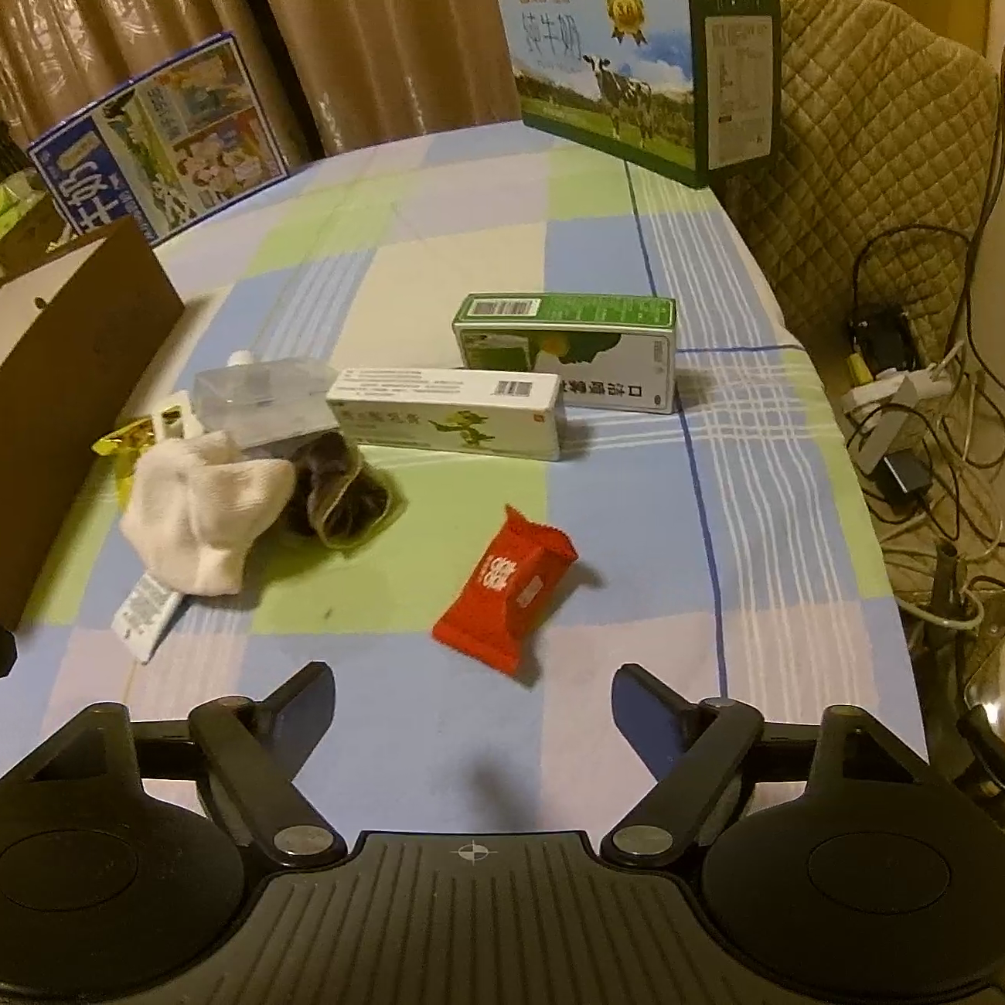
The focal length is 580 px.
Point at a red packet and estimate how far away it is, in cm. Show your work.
Position in the image: (510, 587)
Opposite edges: (471, 655), (541, 524)
Apparent size = sqrt((541 - 471)^2 + (655 - 524)^2) = 149 px
Real size ≈ 6.1 cm
Distance = focal length * real size / apparent size = 580 * 6.1 / 149 = 23.7 cm
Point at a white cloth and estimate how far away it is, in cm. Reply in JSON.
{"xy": [201, 504], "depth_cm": 24.3}
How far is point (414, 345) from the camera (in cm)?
36.6
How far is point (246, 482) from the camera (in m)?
0.249
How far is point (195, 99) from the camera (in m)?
0.464
